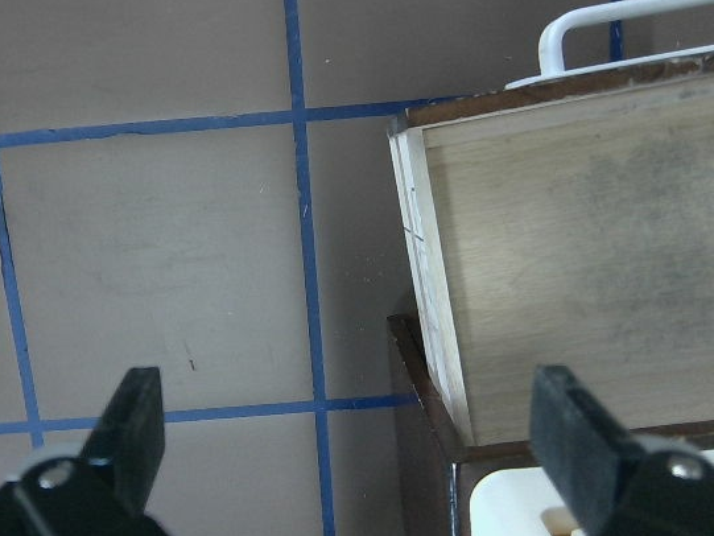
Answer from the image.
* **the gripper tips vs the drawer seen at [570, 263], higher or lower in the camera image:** lower
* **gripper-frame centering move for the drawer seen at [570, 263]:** 142 millimeters right, then 27 millimeters down
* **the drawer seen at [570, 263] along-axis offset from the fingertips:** 205 millimeters
